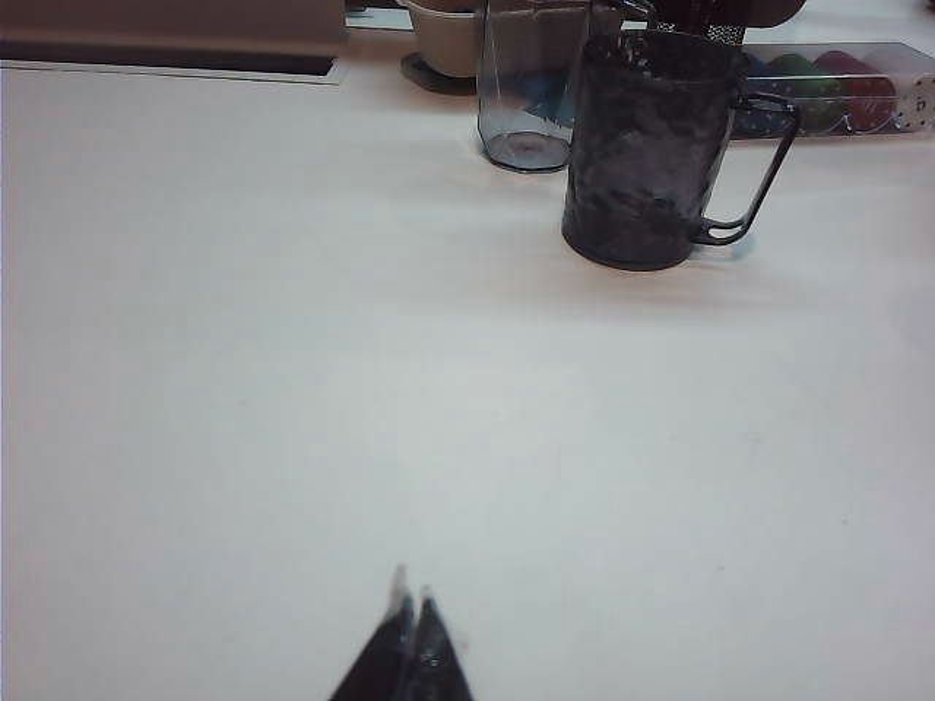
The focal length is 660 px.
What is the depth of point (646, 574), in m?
0.215
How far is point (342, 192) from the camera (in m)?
0.402
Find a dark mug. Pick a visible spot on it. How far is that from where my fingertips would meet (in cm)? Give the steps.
Where the fingertips would meet: pixel (413, 607), depth ≈ 9.6 cm
Dark mug: pixel (661, 95), depth ≈ 28.8 cm
Forward = object depth - fingertip depth = 28.8 - 9.6 = 19.2 cm
Right of the fingertips ≈ 8.9 cm
Down from the fingertips ≈ -14.6 cm
Total distance = √(forward² + right² + down²) = √(19.2² + 8.9² + (-14.6)²) = 25.7 cm
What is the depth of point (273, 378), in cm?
27.7
